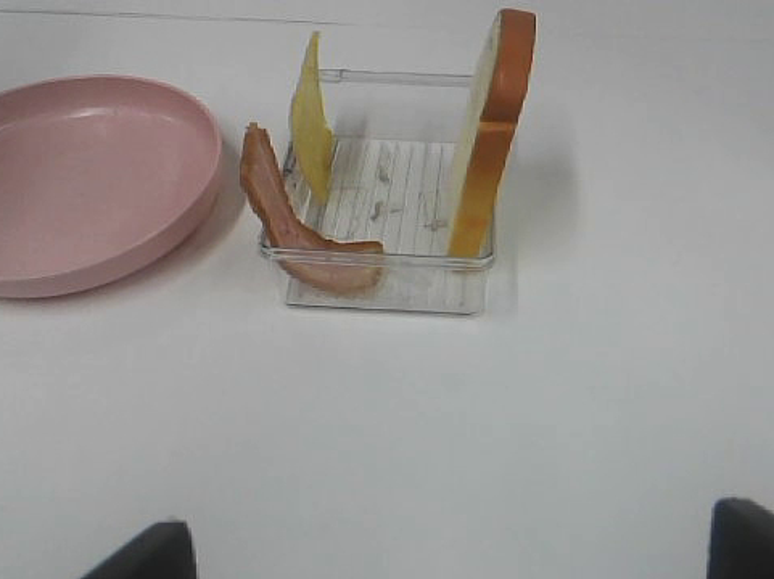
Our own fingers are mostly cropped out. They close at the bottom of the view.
Input: The yellow cheese slice at <309, 132> — how much sideways and how much up or down to line up? Reply in plain English.
Output: In the wrist camera view, aligning the jaws with the yellow cheese slice at <309, 132> takes a move of 76 millimeters left and 22 millimeters up.
Input: From what the wrist cam shows, up or down to be dead-on the bread at <507, 57>? Reply in plain English.
Output: In image space, the end effector points at the bread at <507, 57> after moving up.
Input: The yellow cheese slice at <309, 132>: how far in front of the fingers, along the direction the hand points? Reply in plain English.
Output: The approach depth from the fingertips to the yellow cheese slice at <309, 132> is about 442 millimeters.
Input: Which way is the bread at <507, 57>, left or right of the gripper jaws? Reply in plain English.
Output: With respect to the fingers, the bread at <507, 57> is located on the right.
Input: Robot self-check: advance 650 millimeters in gripper direction; still short of the bread at <507, 57>? Yes or no?
Output: no
